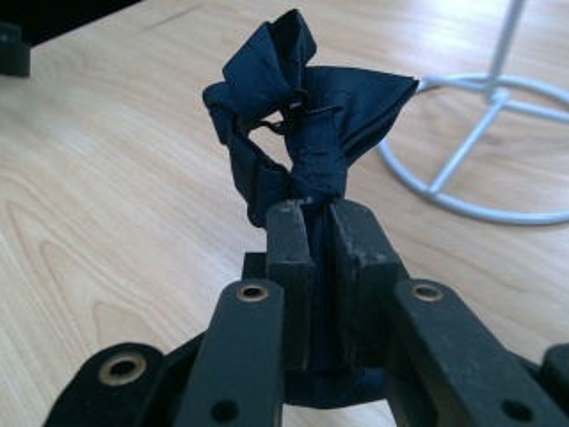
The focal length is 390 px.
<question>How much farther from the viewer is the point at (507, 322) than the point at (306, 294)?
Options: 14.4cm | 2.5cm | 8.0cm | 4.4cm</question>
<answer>8.0cm</answer>
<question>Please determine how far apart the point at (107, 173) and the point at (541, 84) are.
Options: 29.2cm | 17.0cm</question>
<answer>29.2cm</answer>
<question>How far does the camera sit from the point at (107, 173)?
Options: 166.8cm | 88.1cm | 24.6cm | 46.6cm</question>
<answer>24.6cm</answer>
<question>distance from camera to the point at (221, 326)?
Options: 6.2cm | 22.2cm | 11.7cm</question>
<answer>6.2cm</answer>
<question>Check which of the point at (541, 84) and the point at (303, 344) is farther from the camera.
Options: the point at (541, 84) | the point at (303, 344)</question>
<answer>the point at (541, 84)</answer>
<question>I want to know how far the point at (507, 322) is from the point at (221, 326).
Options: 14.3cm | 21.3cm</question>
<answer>14.3cm</answer>
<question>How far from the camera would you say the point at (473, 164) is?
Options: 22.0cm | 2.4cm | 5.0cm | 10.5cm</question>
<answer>22.0cm</answer>
